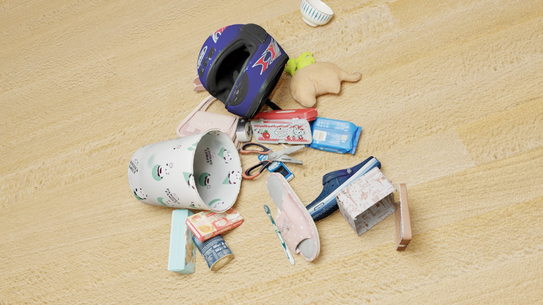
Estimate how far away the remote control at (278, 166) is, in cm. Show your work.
Edge pixels: (257, 158), (294, 176)
Actual size across the view ≈ 12.2 cm
Size in pixels = sqrt((294 - 257)^2 + (176 - 158)^2) = 41 px
Focal length ≈ 390 px
Depth = focal length * actual size / size in pixels = 390 * 12.2 / 41 = 116.0 cm
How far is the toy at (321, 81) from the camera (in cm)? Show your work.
Edge pixels: (299, 103), (360, 72)
Actual size across the view ≈ 21.2 cm
Size in pixels = sqrt((360 - 299)^2 + (103 - 72)^2) = 68 px
Depth = focal length * actual size / size in pixels = 390 * 21.2 / 68 = 121.6 cm
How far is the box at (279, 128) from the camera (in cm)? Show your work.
Edge pixels: (251, 120), (313, 120)
Actual size across the view ≈ 18.7 cm
Size in pixels = 313 - 251 = 62 px
Depth = focal length * actual size / size in pixels = 390 * 18.7 / 62 = 117.6 cm
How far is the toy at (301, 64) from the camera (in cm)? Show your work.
Edge pixels: (284, 70), (313, 54)
Actual size across the view ≈ 10.9 cm
Size in pixels = sqrt((313 - 284)^2 + (70 - 54)^2) = 33 px
Depth = focal length * actual size / size in pixels = 390 * 10.9 / 33 = 128.8 cm
